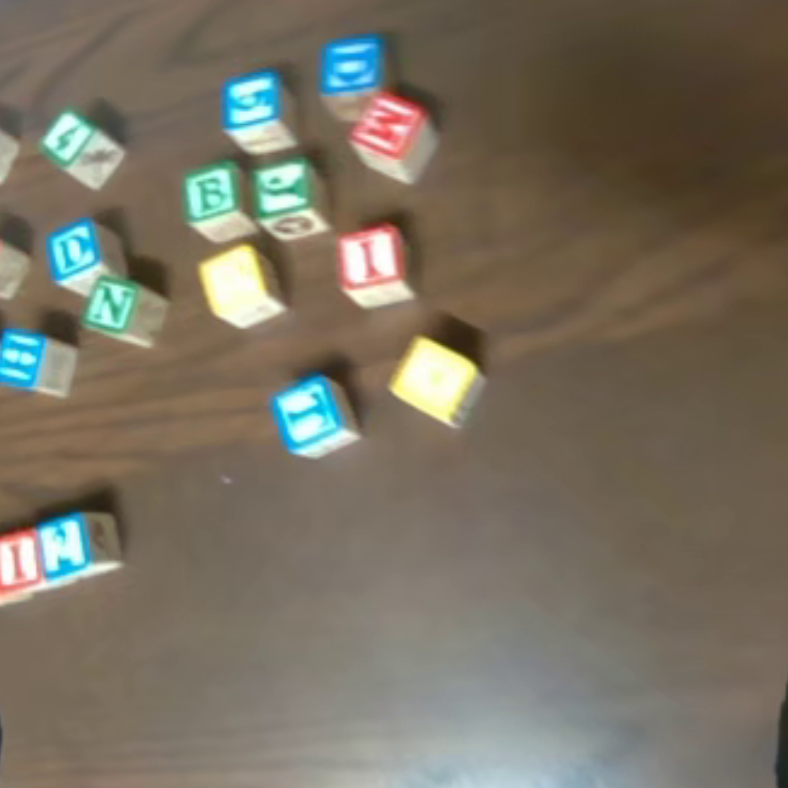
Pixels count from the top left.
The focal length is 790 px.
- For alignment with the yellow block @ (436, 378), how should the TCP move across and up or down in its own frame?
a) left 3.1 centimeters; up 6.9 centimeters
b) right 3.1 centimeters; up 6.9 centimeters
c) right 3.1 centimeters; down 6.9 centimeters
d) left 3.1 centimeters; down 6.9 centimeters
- c) right 3.1 centimeters; down 6.9 centimeters
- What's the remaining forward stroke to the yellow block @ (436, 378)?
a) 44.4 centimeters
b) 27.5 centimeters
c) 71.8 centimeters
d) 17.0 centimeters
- b) 27.5 centimeters
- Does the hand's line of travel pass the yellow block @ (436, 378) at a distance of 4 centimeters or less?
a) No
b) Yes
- a) No
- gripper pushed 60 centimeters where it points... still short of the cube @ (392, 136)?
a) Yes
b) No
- b) No
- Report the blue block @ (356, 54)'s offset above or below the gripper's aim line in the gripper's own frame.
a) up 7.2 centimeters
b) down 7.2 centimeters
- a) up 7.2 centimeters
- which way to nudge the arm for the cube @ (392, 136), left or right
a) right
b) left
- a) right
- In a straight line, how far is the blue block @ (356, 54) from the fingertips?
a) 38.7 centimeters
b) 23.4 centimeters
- a) 38.7 centimeters
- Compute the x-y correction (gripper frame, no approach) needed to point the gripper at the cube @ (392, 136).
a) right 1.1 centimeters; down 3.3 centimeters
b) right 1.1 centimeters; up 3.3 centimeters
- b) right 1.1 centimeters; up 3.3 centimeters
